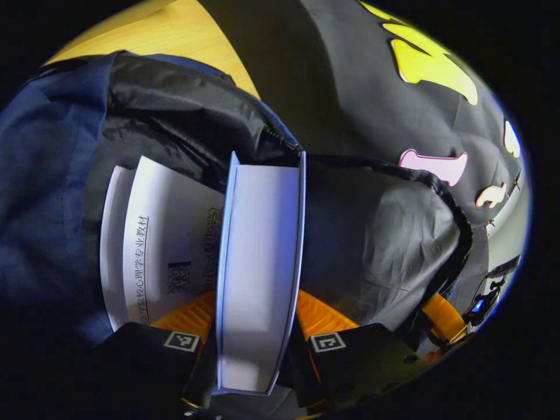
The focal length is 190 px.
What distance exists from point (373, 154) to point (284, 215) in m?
0.381

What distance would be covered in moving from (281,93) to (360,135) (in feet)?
0.653

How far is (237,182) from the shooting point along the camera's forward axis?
0.331 ft

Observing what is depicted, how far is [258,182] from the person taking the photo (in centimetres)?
10.2

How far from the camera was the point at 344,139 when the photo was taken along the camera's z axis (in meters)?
0.369

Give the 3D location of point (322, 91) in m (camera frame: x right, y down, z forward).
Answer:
(0.094, -0.272, 0.295)

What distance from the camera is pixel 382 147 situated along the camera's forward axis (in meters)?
0.359

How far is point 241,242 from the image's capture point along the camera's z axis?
9.6 cm

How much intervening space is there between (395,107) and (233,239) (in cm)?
44.5

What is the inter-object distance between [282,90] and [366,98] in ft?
0.597

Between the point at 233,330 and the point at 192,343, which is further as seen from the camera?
the point at 233,330

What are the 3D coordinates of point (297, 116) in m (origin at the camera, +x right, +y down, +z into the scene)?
(0.043, -0.230, 0.357)

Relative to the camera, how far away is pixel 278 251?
0.096 m

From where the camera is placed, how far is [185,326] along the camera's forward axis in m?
0.073

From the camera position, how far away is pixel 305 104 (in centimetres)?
32.9

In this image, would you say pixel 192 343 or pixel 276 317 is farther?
pixel 276 317

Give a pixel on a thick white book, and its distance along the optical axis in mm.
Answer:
(261, 251), 95 mm

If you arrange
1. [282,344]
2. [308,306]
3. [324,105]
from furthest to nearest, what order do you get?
1. [324,105]
2. [308,306]
3. [282,344]

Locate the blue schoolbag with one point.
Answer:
(34,192)
